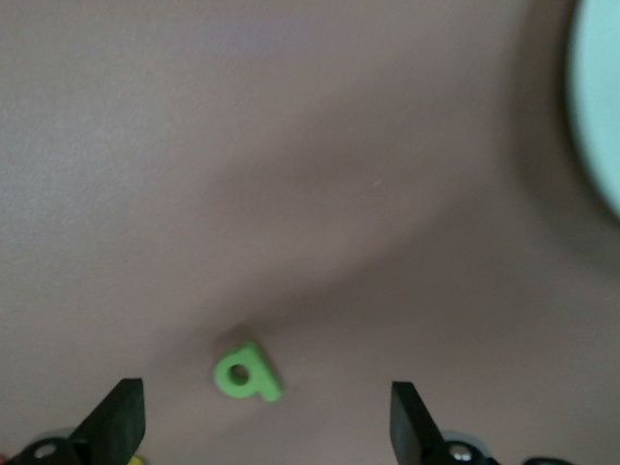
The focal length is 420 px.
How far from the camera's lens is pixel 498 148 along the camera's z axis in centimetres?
19.9

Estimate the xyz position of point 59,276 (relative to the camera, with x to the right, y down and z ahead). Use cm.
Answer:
(-11.6, 2.0, 19.1)

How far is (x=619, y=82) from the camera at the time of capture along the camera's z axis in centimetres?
19.3

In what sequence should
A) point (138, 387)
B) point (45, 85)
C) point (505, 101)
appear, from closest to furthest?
point (138, 387)
point (45, 85)
point (505, 101)

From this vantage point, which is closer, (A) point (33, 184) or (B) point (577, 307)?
(A) point (33, 184)

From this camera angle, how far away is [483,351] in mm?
221

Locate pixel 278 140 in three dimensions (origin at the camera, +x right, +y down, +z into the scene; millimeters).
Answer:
(-14, -41, 189)

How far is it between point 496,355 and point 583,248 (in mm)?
69

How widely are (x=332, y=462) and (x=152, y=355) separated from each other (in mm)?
112

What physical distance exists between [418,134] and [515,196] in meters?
0.057

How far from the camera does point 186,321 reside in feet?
0.661

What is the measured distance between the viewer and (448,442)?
111 mm

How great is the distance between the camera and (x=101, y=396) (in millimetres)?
205

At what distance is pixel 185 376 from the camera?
0.680ft

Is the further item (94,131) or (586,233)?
(586,233)

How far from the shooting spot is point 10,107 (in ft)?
0.575

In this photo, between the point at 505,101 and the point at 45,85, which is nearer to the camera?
the point at 45,85

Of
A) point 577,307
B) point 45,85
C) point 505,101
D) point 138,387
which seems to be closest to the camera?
point 138,387

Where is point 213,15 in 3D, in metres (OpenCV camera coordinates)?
(-0.040, -0.091, 0.176)

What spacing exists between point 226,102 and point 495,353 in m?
0.183

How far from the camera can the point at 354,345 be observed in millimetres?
213

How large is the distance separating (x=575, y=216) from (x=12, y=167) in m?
0.263

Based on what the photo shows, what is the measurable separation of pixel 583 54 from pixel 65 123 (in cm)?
21.9
